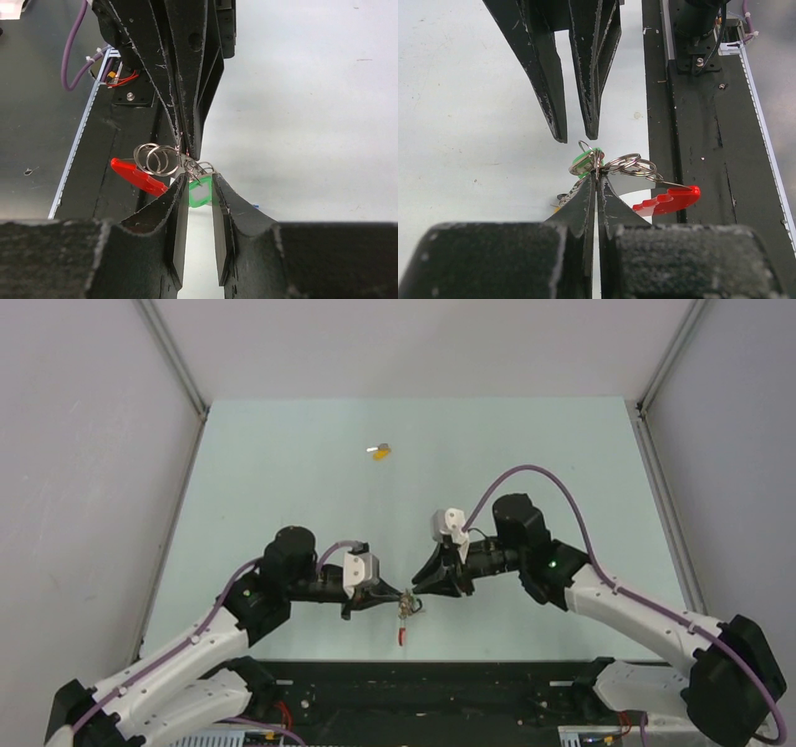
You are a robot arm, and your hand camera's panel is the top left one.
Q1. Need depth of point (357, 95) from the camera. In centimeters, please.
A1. I'd estimate 39.2cm.

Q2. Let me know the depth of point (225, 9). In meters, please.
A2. I'd estimate 0.147m.

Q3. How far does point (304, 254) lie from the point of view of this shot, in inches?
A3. The depth is 1.2in.

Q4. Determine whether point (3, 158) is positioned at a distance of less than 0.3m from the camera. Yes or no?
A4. no

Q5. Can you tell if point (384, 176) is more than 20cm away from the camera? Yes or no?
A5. yes

